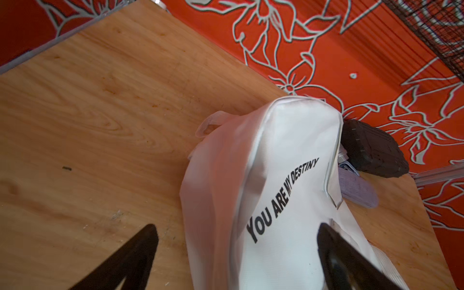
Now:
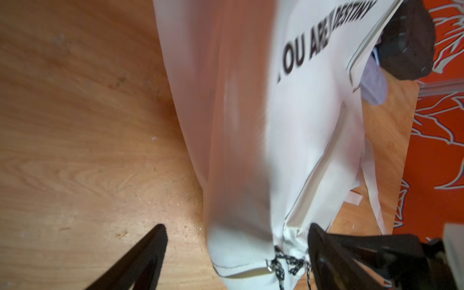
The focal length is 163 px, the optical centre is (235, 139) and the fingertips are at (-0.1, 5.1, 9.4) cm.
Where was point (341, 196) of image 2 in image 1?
out of view
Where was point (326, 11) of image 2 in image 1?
[278, 186]
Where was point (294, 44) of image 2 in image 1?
[261, 215]
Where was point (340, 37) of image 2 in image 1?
[304, 180]
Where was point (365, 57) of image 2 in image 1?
[335, 180]
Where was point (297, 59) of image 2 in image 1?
[266, 222]
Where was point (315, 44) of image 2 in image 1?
[277, 207]
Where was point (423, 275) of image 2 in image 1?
out of view
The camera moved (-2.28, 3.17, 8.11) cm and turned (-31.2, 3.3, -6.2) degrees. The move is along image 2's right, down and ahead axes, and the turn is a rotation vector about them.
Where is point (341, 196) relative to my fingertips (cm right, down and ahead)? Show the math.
Same point in image 1: out of view, so can't triangulate
Depth ≈ 20.4 cm
Right of the camera ≈ 13.2 cm
Down from the camera ≈ 6.8 cm
From the fingertips = (right, down, depth) − fingertips = (13.2, 6.8, 20.4) − (-0.1, 5.1, 9.4) = (13.3, 1.7, 11.0) cm
Would the fingertips close on that exact spot? no
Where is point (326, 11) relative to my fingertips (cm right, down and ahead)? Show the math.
Same point in image 1: (278, 186)
Lens distortion: small, but non-square pixels can throw off triangulation
Depth ≈ 11.4 cm
Right of the camera ≈ 6.3 cm
Down from the camera ≈ -8.4 cm
From the fingertips = (right, down, depth) − fingertips = (6.3, -8.4, 11.4) − (-0.1, 5.1, 9.4) = (6.4, -13.5, 2.0) cm
Would the fingertips close on that exact spot? no
